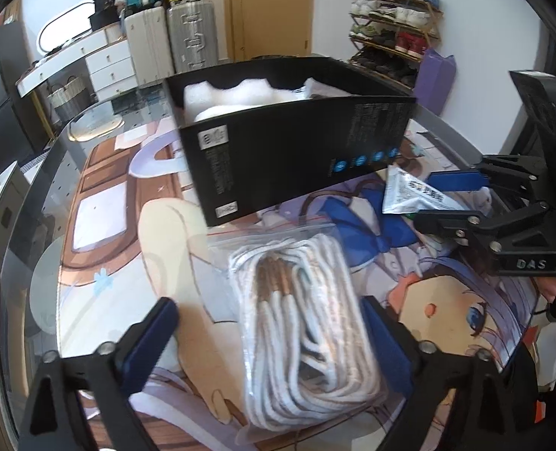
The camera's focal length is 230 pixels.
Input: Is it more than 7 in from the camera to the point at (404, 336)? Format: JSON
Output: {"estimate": false}
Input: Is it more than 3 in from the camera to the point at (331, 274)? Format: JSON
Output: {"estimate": true}
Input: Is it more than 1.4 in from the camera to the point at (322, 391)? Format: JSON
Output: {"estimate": true}
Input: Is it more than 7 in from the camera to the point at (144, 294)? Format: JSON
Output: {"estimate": false}
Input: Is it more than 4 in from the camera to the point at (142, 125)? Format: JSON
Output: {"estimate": true}
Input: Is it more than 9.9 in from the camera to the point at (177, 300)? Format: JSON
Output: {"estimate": false}
